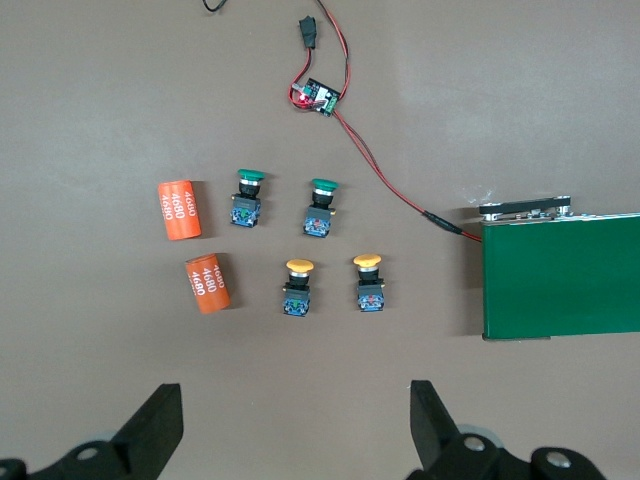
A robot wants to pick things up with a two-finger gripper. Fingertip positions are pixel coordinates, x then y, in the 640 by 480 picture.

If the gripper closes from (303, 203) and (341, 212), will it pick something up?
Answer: Yes

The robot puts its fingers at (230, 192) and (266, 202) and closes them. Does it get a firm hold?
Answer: Yes

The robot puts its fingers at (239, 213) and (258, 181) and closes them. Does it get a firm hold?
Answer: No

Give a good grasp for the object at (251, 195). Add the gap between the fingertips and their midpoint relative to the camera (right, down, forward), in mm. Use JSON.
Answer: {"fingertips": [[228, 193], [268, 201]], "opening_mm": 60, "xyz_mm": [-108, -68, 562]}

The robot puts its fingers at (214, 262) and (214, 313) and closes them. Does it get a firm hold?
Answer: No

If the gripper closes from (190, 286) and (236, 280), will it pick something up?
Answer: Yes

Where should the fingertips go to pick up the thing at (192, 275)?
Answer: [[188, 284], [235, 275]]

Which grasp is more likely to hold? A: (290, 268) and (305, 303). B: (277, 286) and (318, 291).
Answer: B

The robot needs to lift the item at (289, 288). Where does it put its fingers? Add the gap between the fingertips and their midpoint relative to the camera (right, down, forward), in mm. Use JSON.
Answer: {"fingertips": [[279, 283], [317, 288]], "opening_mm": 58, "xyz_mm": [-37, 62, 578]}

